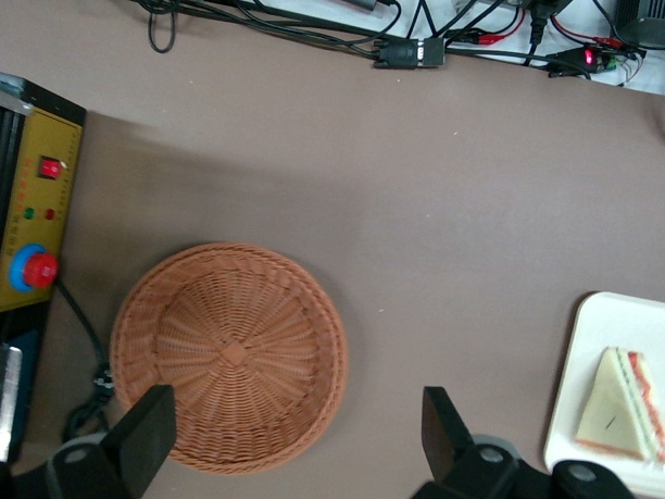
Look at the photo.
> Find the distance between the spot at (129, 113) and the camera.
About 56 centimetres.
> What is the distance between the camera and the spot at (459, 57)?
About 56 centimetres.
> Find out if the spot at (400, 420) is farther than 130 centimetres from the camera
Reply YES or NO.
NO.
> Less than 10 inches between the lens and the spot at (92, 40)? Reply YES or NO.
NO.
